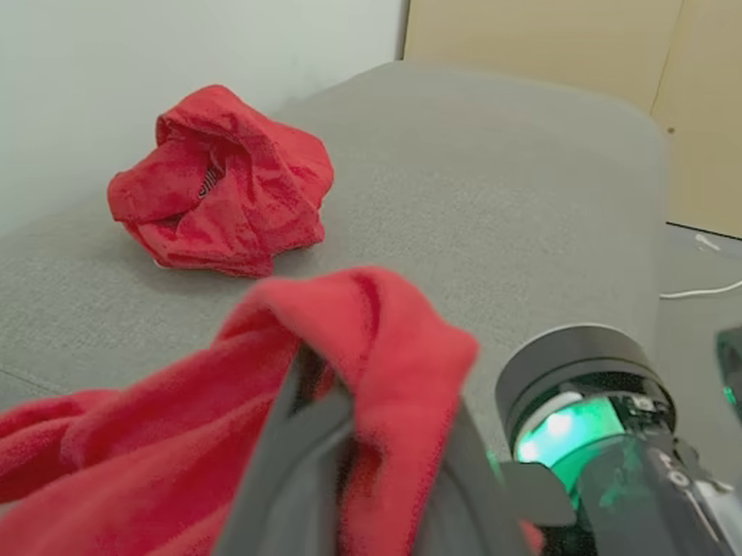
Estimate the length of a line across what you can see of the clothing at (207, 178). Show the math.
Real size ~ 13.0 cm
Opposite edges: (156, 140), (298, 246)
Size in the image = sqrt((298 - 156)**2 + (246 - 140)**2) = 177 px
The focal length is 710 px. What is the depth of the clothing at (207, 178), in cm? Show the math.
Distance from the camera = focal length * real size / size in the image = 710 * 13.0 / 177 = 52.1 cm
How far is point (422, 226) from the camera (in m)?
0.626
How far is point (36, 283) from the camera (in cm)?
52.7
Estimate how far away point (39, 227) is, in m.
0.606
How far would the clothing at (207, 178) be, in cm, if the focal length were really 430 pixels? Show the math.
Distance from the camera = focal length * real size / size in the image = 430 * 13.0 / 177 = 31.6 cm
